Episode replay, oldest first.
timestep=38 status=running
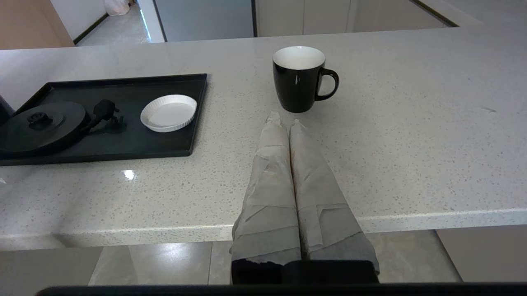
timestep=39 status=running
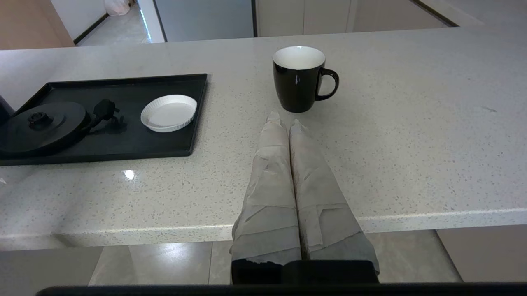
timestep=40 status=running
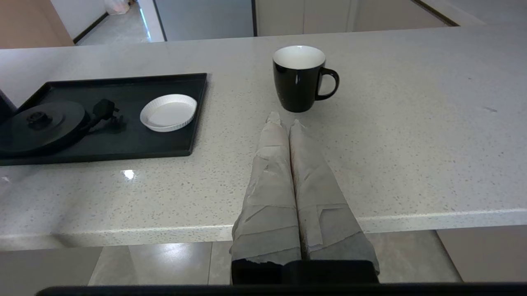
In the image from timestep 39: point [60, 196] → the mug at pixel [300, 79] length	39.2 cm.
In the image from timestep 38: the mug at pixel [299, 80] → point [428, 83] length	30.6 cm.
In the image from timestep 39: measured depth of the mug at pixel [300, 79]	42.5 cm.
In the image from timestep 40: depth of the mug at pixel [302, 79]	42.6 cm.
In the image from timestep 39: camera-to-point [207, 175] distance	38.9 cm.
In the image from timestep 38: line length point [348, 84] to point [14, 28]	268.5 cm.
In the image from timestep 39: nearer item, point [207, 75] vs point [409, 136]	Point [409, 136].
